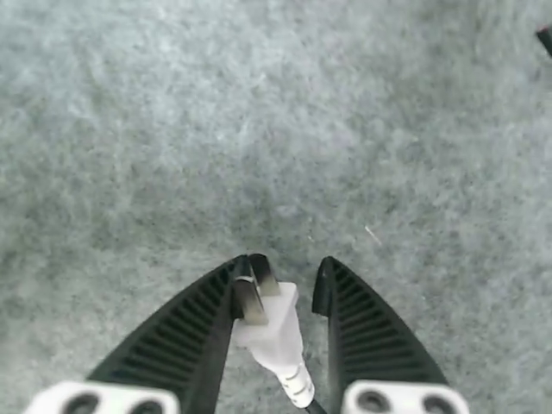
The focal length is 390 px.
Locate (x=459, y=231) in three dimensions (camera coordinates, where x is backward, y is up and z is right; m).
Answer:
(-0.134, -0.010, 0.064)

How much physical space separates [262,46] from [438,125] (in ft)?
0.204

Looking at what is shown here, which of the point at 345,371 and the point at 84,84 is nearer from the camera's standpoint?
the point at 345,371

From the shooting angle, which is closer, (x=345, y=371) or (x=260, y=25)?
(x=345, y=371)

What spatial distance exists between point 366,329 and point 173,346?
4.7 cm

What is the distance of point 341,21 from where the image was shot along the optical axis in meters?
0.122

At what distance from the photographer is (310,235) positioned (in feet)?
0.433

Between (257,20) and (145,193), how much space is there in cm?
6.5

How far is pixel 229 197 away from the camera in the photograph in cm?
12.9

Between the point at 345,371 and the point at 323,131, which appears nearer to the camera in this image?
the point at 345,371

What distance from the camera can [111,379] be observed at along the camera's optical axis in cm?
8.0

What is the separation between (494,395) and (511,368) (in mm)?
12

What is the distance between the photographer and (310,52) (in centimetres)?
12.3

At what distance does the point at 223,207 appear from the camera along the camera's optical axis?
0.129 meters

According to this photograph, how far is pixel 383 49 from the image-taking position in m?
0.124

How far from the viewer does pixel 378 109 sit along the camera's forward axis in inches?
4.99

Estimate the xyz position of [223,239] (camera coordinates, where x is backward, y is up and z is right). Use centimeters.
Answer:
(-13.1, -1.2, -1.6)
